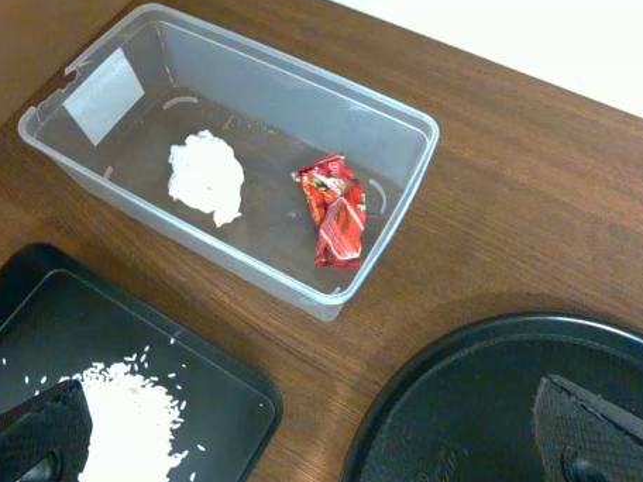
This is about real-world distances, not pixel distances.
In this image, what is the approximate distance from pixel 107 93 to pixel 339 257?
0.274 m

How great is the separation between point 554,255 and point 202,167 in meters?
0.345

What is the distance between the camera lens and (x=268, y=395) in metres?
0.371

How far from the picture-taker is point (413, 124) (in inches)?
15.31

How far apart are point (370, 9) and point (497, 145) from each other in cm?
24.5

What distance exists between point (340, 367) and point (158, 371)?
15.3cm

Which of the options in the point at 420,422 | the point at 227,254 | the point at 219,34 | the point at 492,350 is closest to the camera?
the point at 227,254

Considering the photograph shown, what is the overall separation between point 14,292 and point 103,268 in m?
0.074

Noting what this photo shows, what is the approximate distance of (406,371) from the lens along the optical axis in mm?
376

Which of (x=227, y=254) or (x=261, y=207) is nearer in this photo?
(x=227, y=254)

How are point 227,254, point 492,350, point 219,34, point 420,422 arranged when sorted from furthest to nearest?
point 219,34
point 492,350
point 420,422
point 227,254

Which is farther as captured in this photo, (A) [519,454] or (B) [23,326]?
(B) [23,326]

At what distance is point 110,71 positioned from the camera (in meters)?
0.430

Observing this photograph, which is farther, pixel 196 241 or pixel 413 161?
pixel 413 161

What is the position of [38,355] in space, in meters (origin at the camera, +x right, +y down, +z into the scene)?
(-0.241, 0.098, 0.385)

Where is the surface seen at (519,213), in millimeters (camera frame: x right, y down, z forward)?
(197, -27, 457)

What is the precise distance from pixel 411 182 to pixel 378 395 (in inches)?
6.76

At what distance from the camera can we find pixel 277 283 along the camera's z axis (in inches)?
13.83

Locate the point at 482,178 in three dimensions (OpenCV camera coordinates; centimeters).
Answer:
(16.7, -6.5, 47.5)

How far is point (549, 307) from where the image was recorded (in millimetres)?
415

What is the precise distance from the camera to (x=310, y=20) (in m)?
0.575

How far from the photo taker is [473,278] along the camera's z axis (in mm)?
427

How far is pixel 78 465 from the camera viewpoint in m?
0.091
